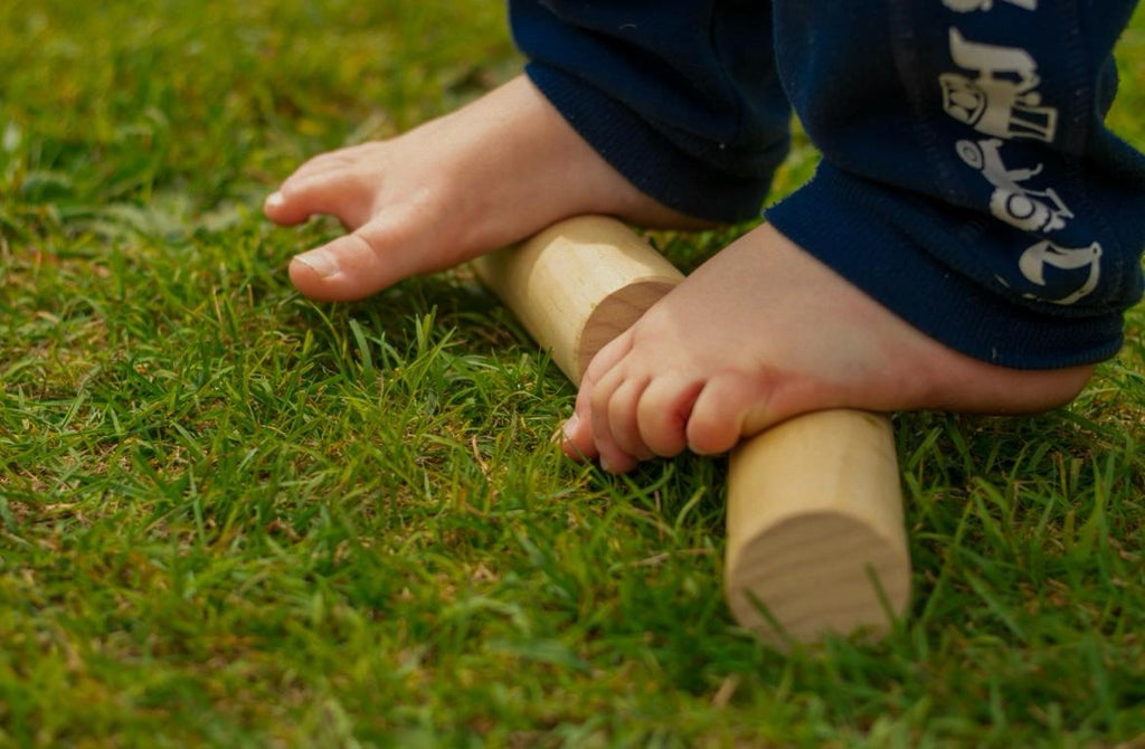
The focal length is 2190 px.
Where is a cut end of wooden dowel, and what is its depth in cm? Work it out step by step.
Location: (819, 580)
Opposite edges: (727, 588), (908, 574)
Size in the image = √((908 − 727)² + (588 − 574)²) = 182 px
Actual size ≈ 4.3 cm
Distance = focal length × actual size ÷ size in the image = 2190 × 4.3 ÷ 182 = 51.7 cm
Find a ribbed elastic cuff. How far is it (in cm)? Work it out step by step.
Location: (931, 283)
Opposite edges: (783, 200), (1093, 362)
Size in the image = √((1093 − 783)² + (362 − 200)²) = 350 px
Actual size ≈ 9.2 cm
Distance = focal length × actual size ÷ size in the image = 2190 × 9.2 ÷ 350 = 57.6 cm
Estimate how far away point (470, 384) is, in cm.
63.7
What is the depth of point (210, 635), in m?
0.53
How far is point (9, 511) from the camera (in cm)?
56.9
